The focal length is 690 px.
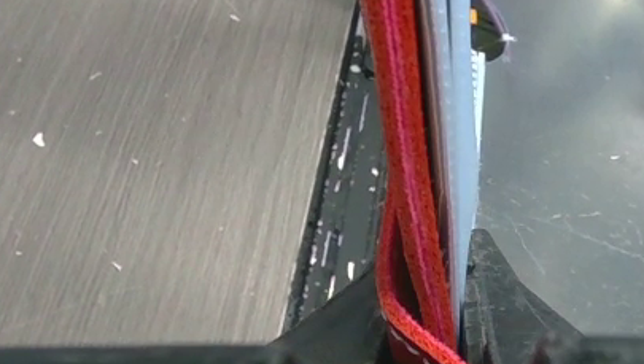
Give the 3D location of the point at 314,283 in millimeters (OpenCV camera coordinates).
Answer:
(-3, 74, 512)

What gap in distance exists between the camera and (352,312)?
0.314 ft

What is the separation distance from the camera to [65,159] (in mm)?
511

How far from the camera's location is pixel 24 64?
53.8cm

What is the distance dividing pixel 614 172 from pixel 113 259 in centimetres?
44.4

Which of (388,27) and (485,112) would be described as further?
(485,112)

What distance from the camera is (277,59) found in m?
0.595

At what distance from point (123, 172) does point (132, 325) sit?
110 mm

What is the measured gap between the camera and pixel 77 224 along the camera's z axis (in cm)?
49.3

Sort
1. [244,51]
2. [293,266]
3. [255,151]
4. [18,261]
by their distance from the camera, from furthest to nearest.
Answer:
[244,51], [255,151], [293,266], [18,261]

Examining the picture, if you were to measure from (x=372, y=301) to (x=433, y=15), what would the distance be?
0.042 metres

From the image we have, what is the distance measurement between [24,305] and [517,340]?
436 mm

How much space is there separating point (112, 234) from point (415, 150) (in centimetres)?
43.9

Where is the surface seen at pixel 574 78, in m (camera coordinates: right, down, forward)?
(0.261, -0.107, 0.674)

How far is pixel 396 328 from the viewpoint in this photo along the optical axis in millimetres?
93

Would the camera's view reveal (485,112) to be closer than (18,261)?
No

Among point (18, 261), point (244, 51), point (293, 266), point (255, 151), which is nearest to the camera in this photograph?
point (18, 261)

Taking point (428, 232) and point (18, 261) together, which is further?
point (18, 261)

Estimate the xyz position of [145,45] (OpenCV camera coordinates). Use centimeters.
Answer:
(-13.5, -10.8, 56.9)

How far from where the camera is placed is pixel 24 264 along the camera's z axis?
47.4 cm

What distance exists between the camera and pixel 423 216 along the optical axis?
0.088 metres

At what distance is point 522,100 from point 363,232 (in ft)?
0.729

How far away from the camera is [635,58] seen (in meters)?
0.713
